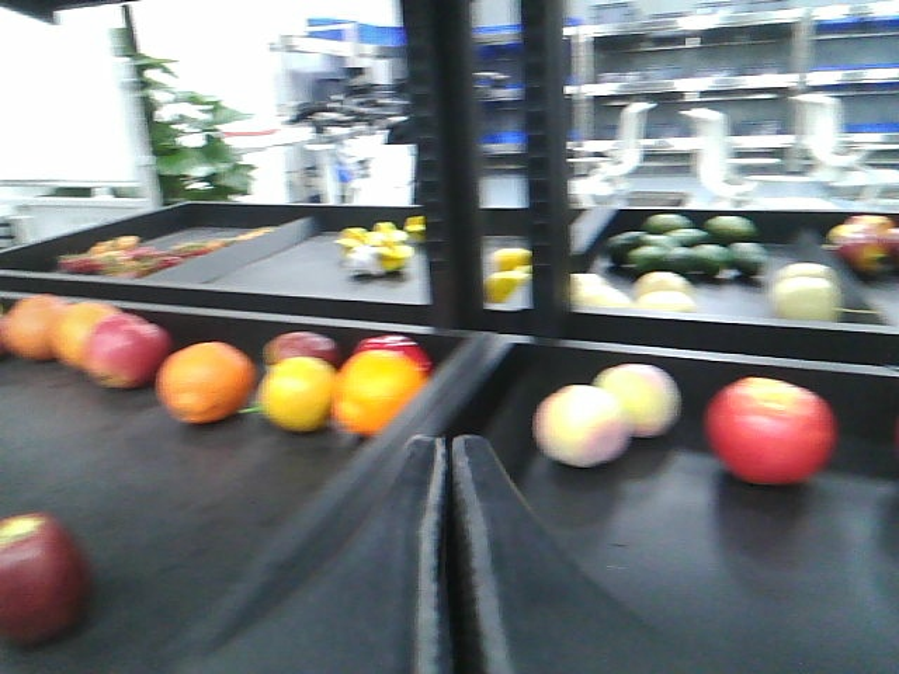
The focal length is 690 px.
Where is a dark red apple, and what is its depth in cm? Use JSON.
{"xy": [45, 575], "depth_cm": 46.8}
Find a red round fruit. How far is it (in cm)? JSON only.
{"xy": [769, 427], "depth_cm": 59.3}
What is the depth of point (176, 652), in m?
0.387
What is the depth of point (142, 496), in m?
0.664
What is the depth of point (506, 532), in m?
0.085
